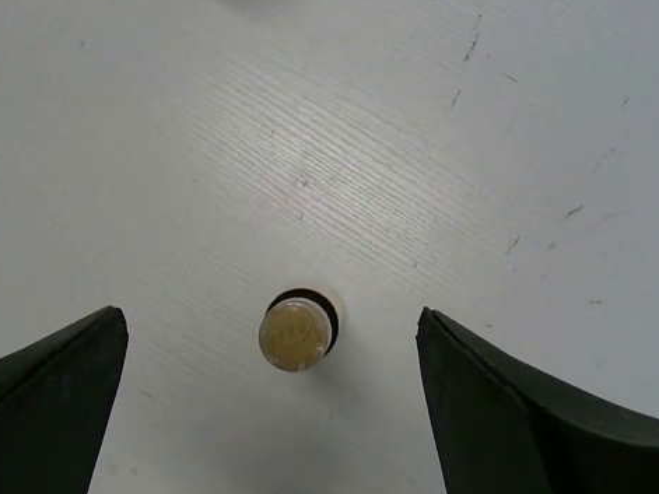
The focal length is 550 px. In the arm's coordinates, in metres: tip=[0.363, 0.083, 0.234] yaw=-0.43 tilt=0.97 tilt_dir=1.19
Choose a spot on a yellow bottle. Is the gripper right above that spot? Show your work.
Yellow bottle: pixel (298, 333)
Where the gripper would land: (290, 315)
Gap right in the picture ≈ 0.003 m
Gap up in the picture ≈ -0.007 m
Picture right, in the arm's axes = (cos(yaw), sin(yaw)) = (cos(-0.43), sin(-0.43)) = (0.909, -0.417)
Picture up, in the arm's axes = (-sin(yaw), cos(yaw)) = (0.417, 0.909)
Move = gap right · picture right + gap up · picture up = 0.003 · (0.909, -0.417) + (-0.007) · (0.417, 0.909) = (0.000, -0.008) m
Goal = tip + move = (0.363, 0.083) + (0.000, -0.008) = (0.363, 0.075) m
Distance to move = √(0.000² + (-0.008)²) = 0.008 m
Lined up (within 0.02 m)? 0.008 < 0.02, so yes
